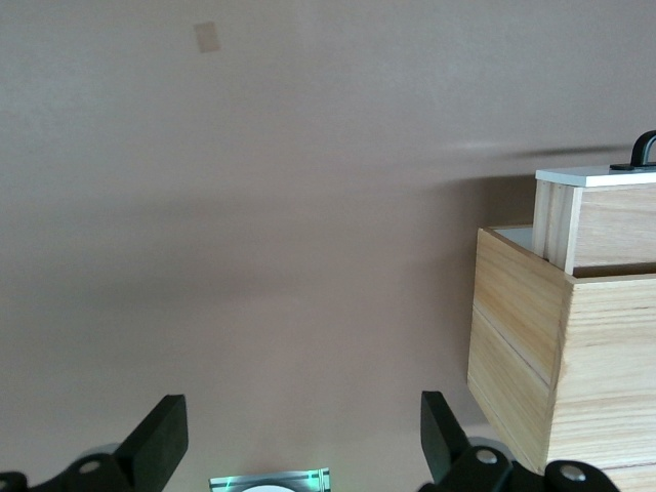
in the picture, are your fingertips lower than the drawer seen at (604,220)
Yes.
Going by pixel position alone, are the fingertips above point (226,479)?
Yes.
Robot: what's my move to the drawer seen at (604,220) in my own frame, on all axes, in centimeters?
29.8 cm right, 7.1 cm up and 25.9 cm forward, relative to the hand.
